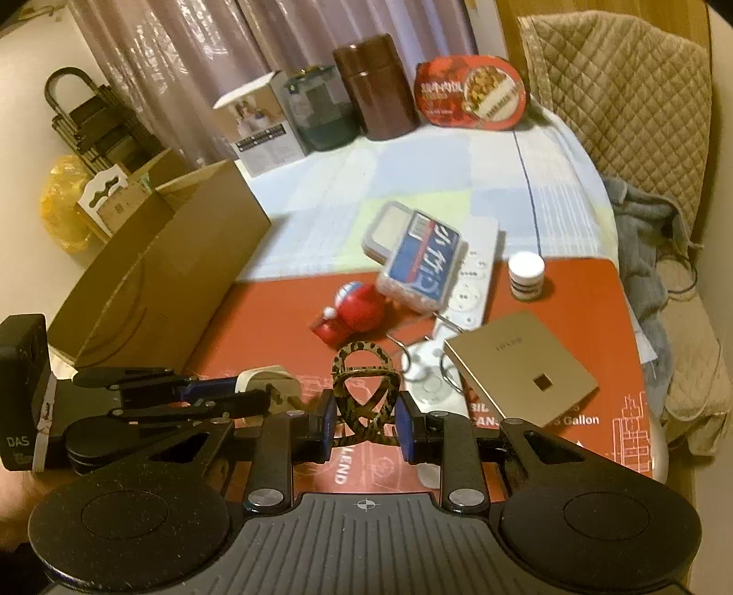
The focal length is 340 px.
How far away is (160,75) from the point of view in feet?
4.064

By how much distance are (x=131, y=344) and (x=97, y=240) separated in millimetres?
1518

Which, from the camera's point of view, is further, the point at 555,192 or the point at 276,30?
the point at 276,30

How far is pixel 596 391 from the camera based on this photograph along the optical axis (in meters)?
0.209

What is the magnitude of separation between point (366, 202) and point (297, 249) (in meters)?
0.114

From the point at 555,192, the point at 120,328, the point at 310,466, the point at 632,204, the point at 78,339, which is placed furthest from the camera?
the point at 632,204

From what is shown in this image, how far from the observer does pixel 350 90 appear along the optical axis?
1.698 ft

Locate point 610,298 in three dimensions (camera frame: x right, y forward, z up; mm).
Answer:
(218, 248, 16)

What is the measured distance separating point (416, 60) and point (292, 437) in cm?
149.6

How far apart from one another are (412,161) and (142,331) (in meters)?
0.436

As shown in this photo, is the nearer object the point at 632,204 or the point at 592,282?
the point at 592,282

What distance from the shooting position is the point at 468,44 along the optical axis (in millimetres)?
1000

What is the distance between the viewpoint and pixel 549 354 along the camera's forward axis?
22.1cm

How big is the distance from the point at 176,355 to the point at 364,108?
50.4 cm

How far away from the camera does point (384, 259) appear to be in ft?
1.046

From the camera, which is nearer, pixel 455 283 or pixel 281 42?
pixel 455 283

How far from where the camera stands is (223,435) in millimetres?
80

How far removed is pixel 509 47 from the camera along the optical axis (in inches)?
17.52

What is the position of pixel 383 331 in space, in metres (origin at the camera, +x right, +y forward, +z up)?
(0.017, 0.312, -0.013)

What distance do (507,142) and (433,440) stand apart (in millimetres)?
499

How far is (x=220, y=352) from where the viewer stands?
37.0 centimetres

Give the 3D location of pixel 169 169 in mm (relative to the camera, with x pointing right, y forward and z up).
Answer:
(-787, 1126, 592)

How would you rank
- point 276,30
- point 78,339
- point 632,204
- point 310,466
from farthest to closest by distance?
point 276,30 → point 632,204 → point 78,339 → point 310,466
